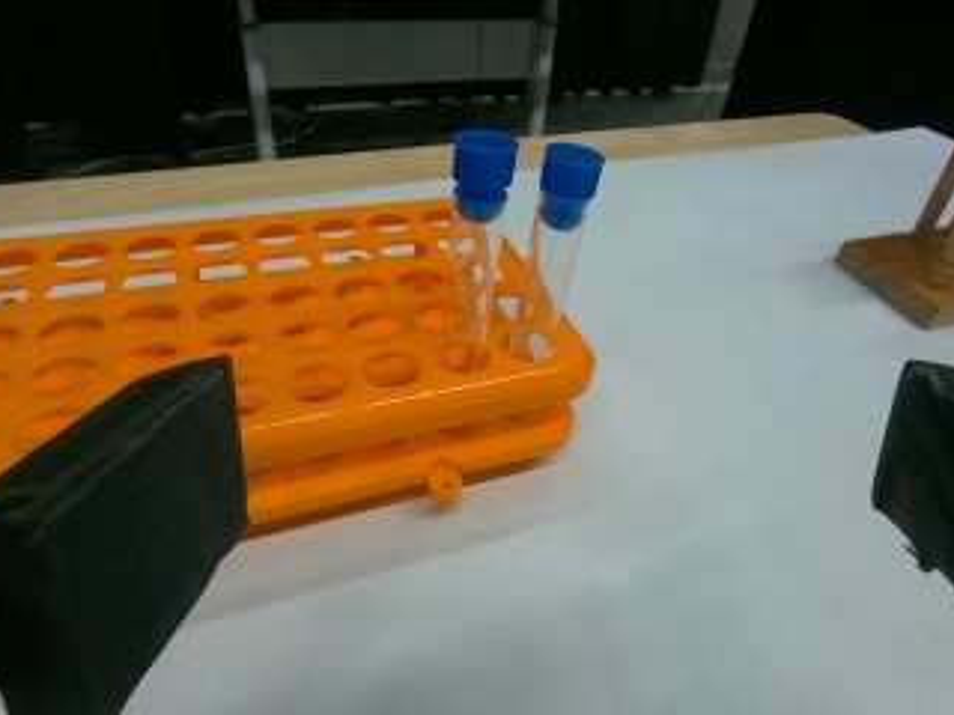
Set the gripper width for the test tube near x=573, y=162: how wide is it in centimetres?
1.4 cm
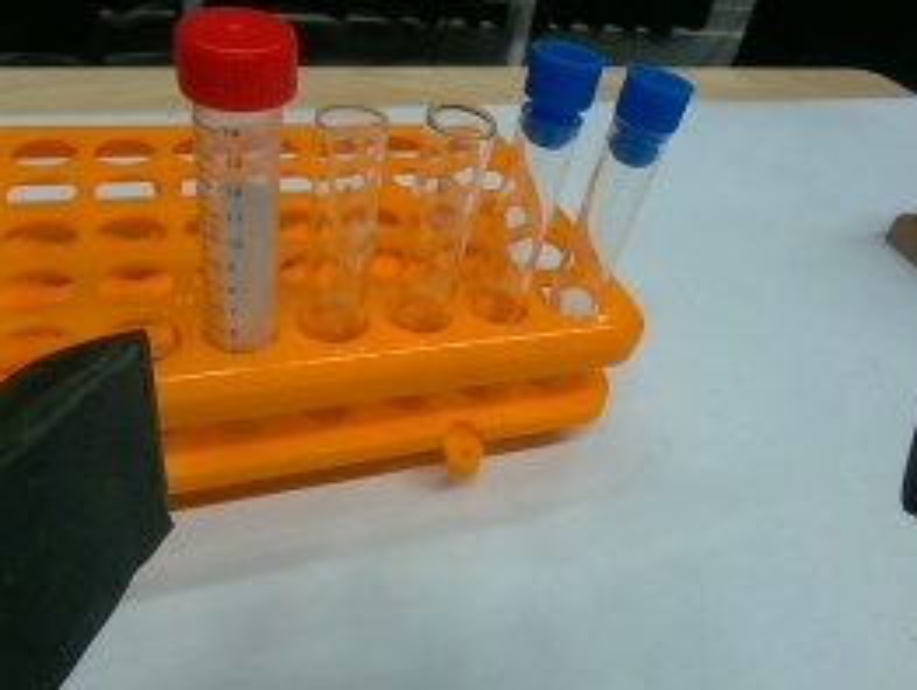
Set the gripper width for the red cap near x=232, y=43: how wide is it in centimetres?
2.0 cm
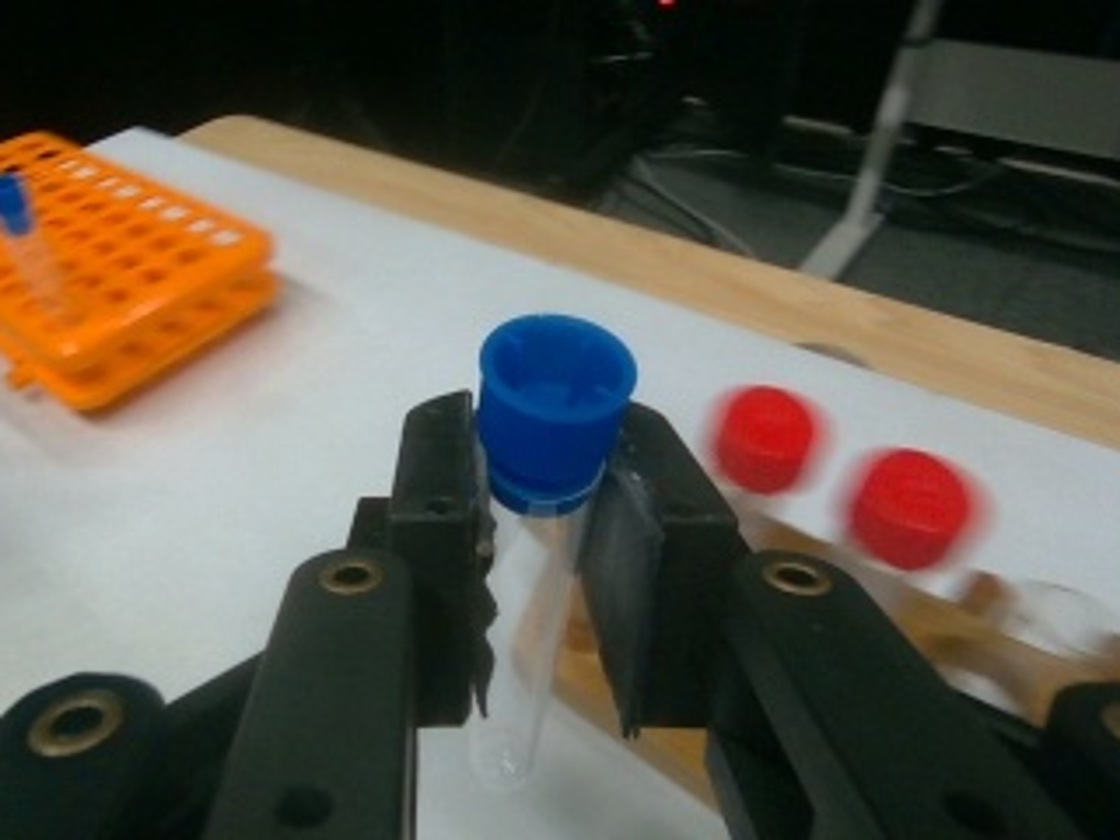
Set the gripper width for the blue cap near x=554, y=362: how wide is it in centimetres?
1.5 cm
